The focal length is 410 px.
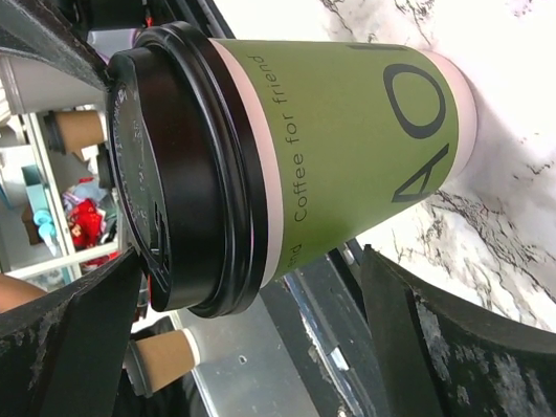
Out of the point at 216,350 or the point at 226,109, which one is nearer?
the point at 226,109

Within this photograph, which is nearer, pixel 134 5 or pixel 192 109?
pixel 192 109

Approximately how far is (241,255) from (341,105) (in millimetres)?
51

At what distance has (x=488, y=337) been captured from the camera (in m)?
0.073

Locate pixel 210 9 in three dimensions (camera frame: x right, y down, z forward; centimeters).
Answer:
(-5.2, -15.3, 31.3)

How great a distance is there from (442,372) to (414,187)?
71mm

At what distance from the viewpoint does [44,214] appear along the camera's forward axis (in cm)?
212.9

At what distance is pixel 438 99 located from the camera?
0.465 ft

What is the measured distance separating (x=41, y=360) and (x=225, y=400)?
565 mm

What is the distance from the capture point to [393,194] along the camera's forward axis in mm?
134

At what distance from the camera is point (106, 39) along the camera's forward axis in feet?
1.745

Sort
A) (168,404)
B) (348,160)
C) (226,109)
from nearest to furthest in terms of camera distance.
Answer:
(226,109)
(348,160)
(168,404)

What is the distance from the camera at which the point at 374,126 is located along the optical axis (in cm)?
12.2

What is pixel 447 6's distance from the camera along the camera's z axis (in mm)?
155

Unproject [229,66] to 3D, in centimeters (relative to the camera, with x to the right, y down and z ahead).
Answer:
(-1.2, -3.5, 10.1)

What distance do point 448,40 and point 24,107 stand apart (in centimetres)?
76.4

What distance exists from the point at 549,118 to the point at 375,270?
0.076 m

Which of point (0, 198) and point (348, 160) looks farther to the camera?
point (0, 198)

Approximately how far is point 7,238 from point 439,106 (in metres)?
2.571

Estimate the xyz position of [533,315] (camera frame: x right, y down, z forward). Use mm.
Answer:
(98, 41, 159)

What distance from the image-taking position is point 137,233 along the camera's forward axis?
13.1 centimetres

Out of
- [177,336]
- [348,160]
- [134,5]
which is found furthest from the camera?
[177,336]

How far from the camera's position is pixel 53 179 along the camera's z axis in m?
2.174
